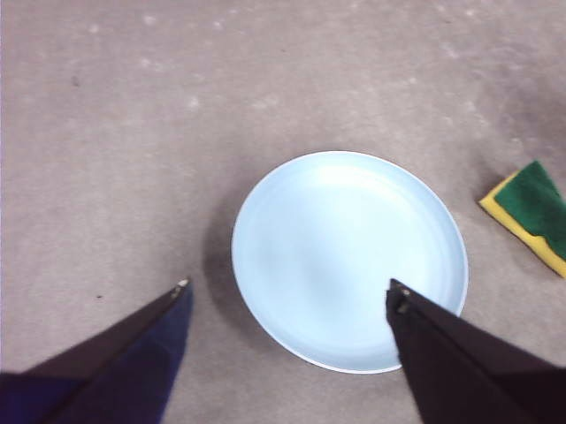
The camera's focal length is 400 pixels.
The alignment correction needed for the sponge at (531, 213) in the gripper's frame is 22.4 cm to the right and 6.0 cm down.
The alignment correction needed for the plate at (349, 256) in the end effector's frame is 5.5 cm to the right and 9.5 cm down.
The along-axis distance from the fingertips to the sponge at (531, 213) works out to 23.7 cm.
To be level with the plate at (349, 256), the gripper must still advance 21.6 cm.
